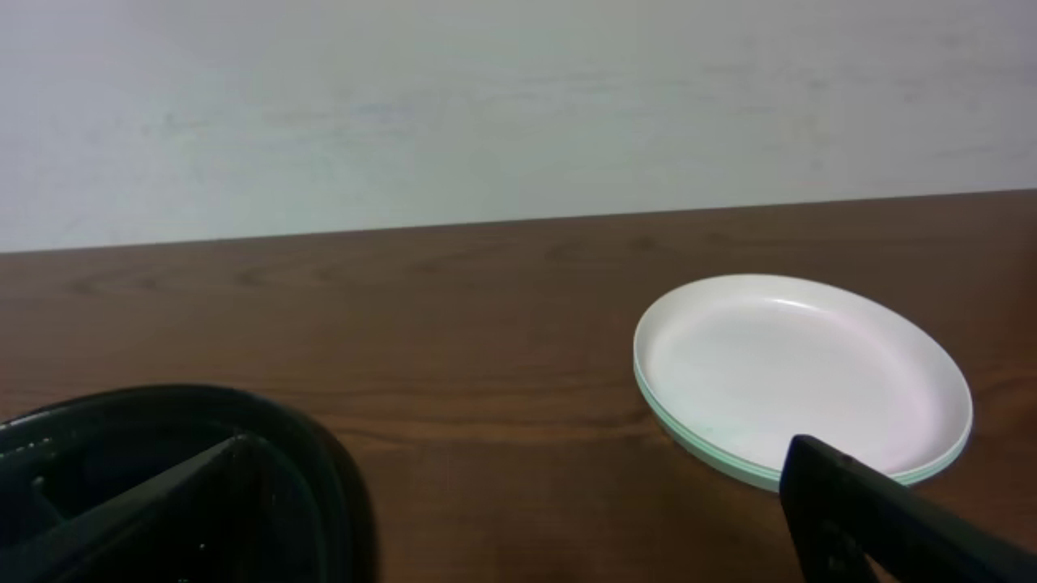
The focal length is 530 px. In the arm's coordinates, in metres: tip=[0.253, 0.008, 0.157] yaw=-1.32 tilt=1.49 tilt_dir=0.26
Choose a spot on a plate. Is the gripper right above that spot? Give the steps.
Plate: pixel (775, 357)
Going straight down, the gripper lands: below the picture
Gap right in the picture ≈ 0.161 m
Gap up in the picture ≈ 0.229 m
Picture right, in the arm's axes = (cos(yaw), sin(yaw)) = (cos(-1.32), sin(-1.32)) = (0.248, -0.969)
Picture up, in the arm's axes = (-sin(yaw), cos(yaw)) = (0.969, 0.248)
Move = gap right × picture right + gap up × picture up = 0.161 × (0.248, -0.969) + 0.229 × (0.969, 0.248) = (0.262, -0.099) m
Target = tip + move = (0.253, 0.008) + (0.262, -0.099) = (0.515, -0.091) m
Length of the move = √(0.262² + (-0.099)²) = 0.280 m
Lined up (within 0.02 m)? 0.280 ≥ 0.02, so no
